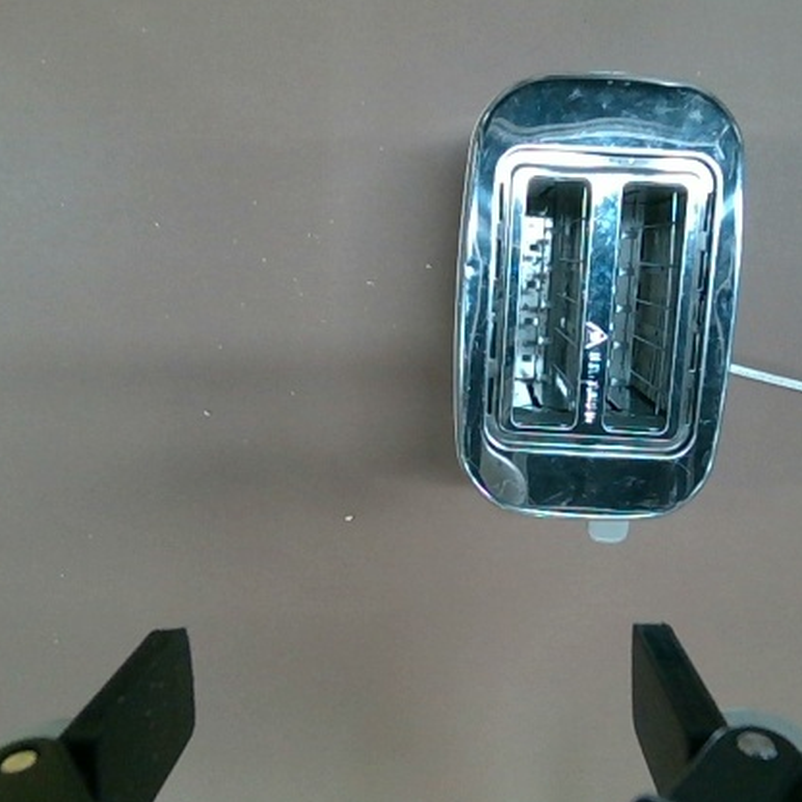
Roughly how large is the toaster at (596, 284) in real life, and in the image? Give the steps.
True span: about 24.4 cm
Edge pixels: (582, 516), (610, 75)
Apparent span = sqrt((610 - 582)^2 + (516 - 75)^2) = 442 px
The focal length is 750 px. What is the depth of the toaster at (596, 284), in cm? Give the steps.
Distance = focal length * true span / apparent span = 750 * 24.4 / 442 = 41.4 cm
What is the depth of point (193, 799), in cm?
66.4
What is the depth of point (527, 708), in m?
0.643
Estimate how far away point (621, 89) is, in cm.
39.5
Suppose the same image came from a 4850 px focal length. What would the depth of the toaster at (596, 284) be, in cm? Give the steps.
Distance = focal length * true span / apparent span = 4850 * 24.4 / 442 = 267.7 cm
